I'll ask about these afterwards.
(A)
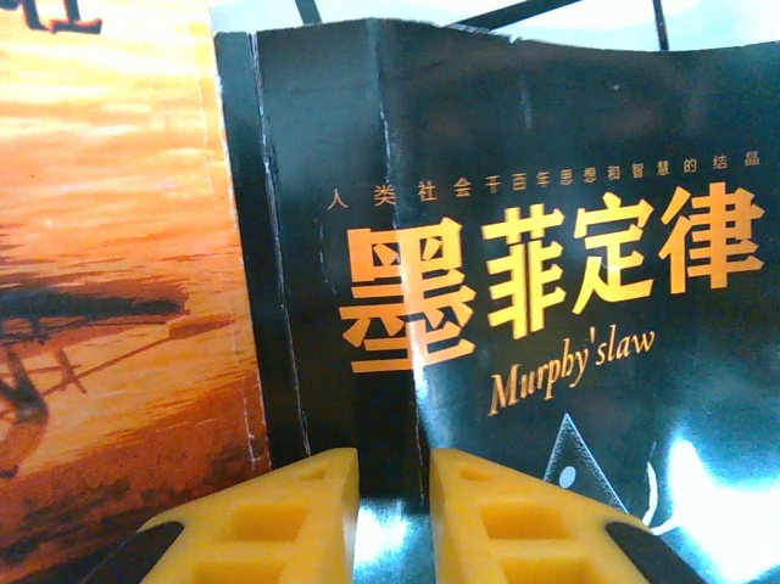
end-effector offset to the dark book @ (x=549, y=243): right 34 millimetres; up 35 millimetres; forward 31 millimetres
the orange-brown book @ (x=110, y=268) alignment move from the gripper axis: left 40 millimetres; up 46 millimetres
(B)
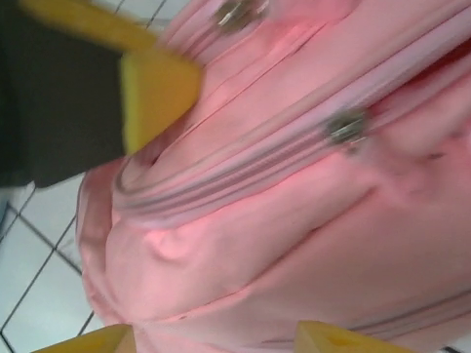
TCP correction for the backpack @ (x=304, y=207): right 25 millimetres; up 24 millimetres
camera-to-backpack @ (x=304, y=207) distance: 106 millimetres
